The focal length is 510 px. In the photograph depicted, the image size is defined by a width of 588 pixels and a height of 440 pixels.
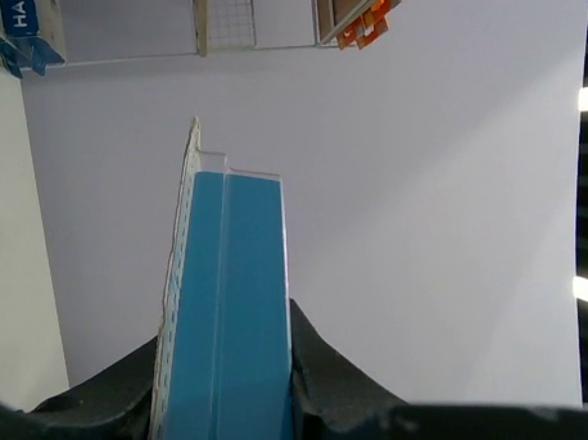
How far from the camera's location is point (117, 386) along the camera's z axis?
7.7 centimetres

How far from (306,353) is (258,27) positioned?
0.774 metres

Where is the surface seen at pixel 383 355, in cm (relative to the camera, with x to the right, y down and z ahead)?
(15.9, 24.4, 90.3)

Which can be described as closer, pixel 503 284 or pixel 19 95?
pixel 19 95

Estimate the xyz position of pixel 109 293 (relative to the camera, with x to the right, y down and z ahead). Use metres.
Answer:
(-0.300, 0.119, 0.799)

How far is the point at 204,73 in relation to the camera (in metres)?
0.790

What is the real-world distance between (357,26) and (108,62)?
38.0 centimetres

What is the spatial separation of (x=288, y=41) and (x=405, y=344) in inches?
21.81

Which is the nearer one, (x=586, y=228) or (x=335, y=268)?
(x=335, y=268)

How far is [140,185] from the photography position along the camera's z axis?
78.9cm

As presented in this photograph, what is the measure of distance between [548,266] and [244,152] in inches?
23.41

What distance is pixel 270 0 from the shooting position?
795 mm

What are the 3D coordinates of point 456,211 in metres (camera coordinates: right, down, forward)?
(0.281, -0.015, 0.896)

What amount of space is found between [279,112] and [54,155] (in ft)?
1.168

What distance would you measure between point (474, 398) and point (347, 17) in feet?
2.405

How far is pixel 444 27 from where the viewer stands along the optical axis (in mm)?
855

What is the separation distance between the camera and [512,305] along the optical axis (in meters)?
0.941

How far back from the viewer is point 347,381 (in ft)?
0.272

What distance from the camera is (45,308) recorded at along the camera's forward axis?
672 millimetres

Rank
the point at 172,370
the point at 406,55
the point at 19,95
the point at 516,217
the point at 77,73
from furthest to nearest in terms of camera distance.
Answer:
the point at 516,217 → the point at 406,55 → the point at 77,73 → the point at 19,95 → the point at 172,370

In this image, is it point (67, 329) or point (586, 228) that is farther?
point (586, 228)

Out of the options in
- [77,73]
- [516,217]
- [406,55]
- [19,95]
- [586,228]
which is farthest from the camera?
[586,228]

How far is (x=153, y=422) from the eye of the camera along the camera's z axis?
6.2 centimetres
